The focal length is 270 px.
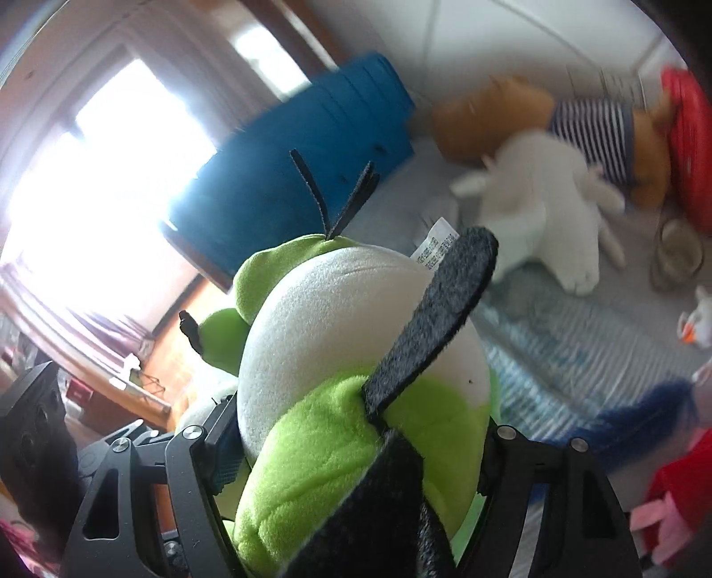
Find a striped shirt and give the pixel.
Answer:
(599, 137)

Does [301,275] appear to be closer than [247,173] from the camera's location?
Yes

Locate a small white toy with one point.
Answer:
(694,325)

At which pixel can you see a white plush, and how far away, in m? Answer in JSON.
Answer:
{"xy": [548, 205], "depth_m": 0.225}

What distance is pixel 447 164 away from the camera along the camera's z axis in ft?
1.74

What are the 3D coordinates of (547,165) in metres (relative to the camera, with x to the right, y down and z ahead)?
(0.235, -0.166, 0.233)

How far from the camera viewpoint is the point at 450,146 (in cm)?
46.4

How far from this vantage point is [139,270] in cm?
300.7

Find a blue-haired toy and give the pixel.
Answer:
(641,423)

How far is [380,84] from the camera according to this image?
1.530 ft

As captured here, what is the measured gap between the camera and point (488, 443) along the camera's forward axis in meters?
0.07

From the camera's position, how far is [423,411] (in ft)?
0.22

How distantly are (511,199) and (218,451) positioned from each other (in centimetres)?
33.1

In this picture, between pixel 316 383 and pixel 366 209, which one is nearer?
pixel 316 383

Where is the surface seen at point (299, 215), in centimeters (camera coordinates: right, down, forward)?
(-9.8, -17.0, 50.3)

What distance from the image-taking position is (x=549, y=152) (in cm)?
23.9

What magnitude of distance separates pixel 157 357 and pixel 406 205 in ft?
12.71

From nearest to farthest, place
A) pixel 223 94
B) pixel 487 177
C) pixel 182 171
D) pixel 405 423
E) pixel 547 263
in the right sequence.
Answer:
pixel 405 423 → pixel 547 263 → pixel 487 177 → pixel 223 94 → pixel 182 171

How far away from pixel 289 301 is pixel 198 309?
3.54 metres

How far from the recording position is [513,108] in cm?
29.5
